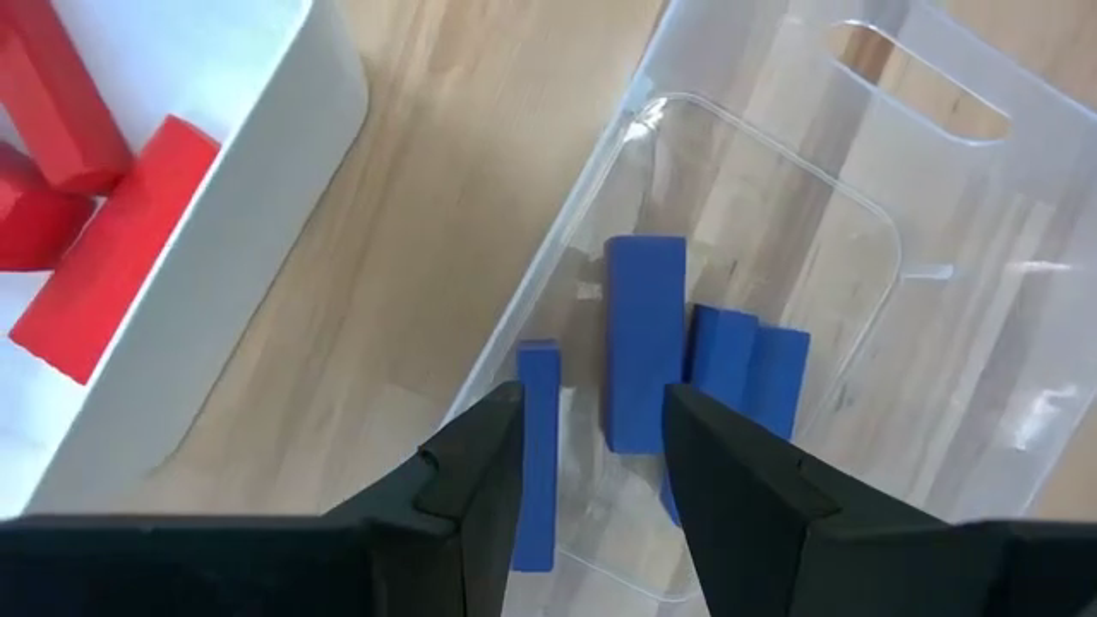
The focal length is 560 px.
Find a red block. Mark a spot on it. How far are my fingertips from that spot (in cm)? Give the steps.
Where the fingertips would meet: at (603, 411), depth ≈ 11.0 cm
Red block: at (65, 326), depth ≈ 18.0 cm
Forward = object depth − fingertip depth = 18.0 − 11.0 = 7.0 cm
Right of the fingertips ≈ -16.9 cm
Down from the fingertips ≈ -1.5 cm
Distance = √(forward² + right² + down²) = √(7.0² + (-16.9)² + (-1.5)²) = 18.4 cm
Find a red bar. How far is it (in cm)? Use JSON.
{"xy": [43, 215], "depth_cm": 17.6}
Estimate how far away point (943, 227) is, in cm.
21.6
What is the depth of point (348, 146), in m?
0.20
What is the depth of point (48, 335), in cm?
17.9
